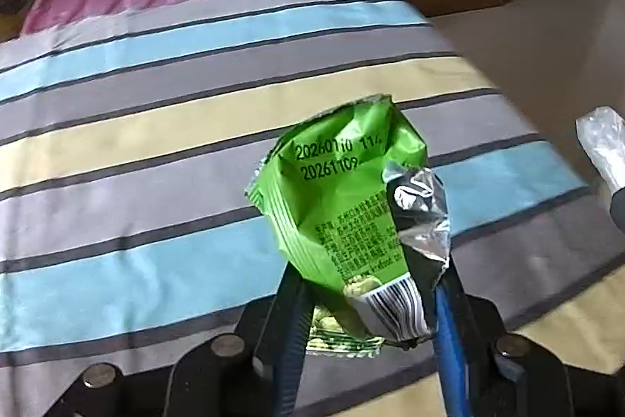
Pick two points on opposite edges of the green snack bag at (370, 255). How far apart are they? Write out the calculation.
Physical size ≈ 6.1 cm
Opposite edges: (315, 117), (405, 341)
Size in the image = √((405 − 315)² + (341 − 117)²) = 241 px
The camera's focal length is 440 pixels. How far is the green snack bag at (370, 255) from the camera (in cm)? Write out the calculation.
Depth = focal length × physical size ÷ size in the image = 440 × 6.1 ÷ 241 = 11.1 cm
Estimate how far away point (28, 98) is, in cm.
24.8
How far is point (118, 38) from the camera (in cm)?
31.0
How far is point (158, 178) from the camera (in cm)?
21.7
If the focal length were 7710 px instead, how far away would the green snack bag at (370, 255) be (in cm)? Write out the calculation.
Depth = focal length × physical size ÷ size in the image = 7710 × 6.1 ÷ 241 = 195.1 cm
